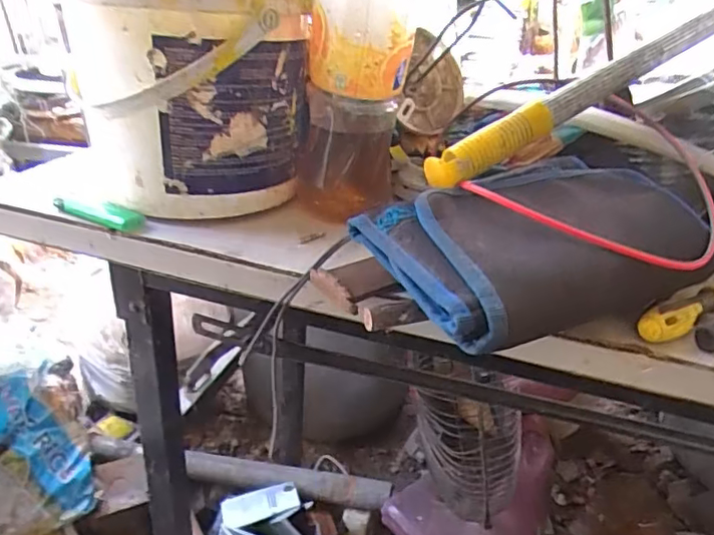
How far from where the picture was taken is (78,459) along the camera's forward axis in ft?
3.036

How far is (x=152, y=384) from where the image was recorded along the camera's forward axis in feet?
1.797

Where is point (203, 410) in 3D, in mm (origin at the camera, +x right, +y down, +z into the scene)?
(-345, 322, 1307)

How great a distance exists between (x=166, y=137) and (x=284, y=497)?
0.716 meters

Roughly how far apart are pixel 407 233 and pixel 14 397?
71.8 cm

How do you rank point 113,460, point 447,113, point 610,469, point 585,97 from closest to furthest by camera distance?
1. point 585,97
2. point 447,113
3. point 113,460
4. point 610,469

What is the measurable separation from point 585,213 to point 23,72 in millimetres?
1826

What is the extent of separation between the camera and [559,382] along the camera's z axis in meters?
0.390

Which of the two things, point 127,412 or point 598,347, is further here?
point 127,412

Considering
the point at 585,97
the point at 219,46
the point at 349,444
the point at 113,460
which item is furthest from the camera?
the point at 349,444

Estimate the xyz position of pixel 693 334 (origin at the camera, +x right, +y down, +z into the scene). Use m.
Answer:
(0.221, 0.044, 0.357)

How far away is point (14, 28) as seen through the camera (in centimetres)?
167.0

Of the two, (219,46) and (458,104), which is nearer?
(219,46)

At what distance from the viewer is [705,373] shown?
344 mm

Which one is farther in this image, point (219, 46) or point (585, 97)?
point (585, 97)

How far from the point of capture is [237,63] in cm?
40.0

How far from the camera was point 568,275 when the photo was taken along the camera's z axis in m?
0.327

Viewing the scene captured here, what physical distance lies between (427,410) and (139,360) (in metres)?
0.420

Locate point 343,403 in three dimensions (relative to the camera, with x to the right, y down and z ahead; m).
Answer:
(-0.025, 0.281, 1.183)

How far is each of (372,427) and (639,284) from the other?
40.74 inches

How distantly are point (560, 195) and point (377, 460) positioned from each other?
38.22 inches

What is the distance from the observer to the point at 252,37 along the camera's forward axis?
398mm

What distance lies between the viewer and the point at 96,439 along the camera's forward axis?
104.6cm
